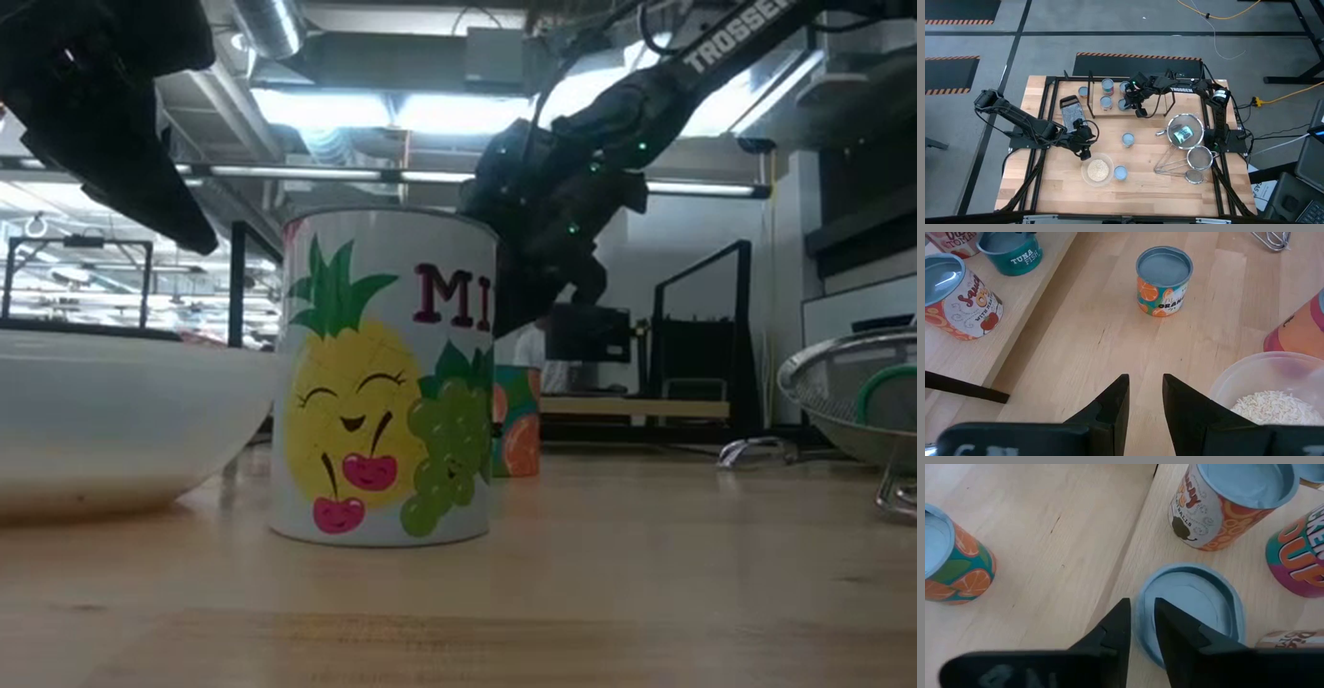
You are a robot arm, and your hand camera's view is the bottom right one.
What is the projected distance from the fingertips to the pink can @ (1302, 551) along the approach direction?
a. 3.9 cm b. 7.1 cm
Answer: a.
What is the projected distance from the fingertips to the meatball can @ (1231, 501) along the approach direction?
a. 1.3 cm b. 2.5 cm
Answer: b.
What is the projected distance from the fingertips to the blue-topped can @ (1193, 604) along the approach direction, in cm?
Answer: 1.3 cm
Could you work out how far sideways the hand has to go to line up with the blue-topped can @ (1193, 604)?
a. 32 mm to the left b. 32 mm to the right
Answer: b.
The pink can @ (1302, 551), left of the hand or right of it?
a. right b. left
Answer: a.
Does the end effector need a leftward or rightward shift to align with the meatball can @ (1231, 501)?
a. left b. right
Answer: b.
